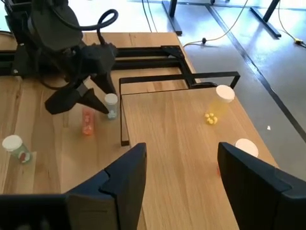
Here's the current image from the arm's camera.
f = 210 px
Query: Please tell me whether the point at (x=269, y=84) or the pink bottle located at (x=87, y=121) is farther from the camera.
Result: The point at (x=269, y=84).
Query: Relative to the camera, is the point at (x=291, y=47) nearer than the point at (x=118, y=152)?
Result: No.
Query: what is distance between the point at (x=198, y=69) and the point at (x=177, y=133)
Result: Approx. 5.9 ft.
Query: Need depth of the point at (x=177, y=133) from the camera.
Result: Approx. 1.0 ft.
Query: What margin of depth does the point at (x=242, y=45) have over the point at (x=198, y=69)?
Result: Approx. 1.2 ft.
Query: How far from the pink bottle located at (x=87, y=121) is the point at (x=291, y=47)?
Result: Approx. 9.6 ft.
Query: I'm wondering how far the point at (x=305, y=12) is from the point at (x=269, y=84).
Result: Approx. 7.5 ft.
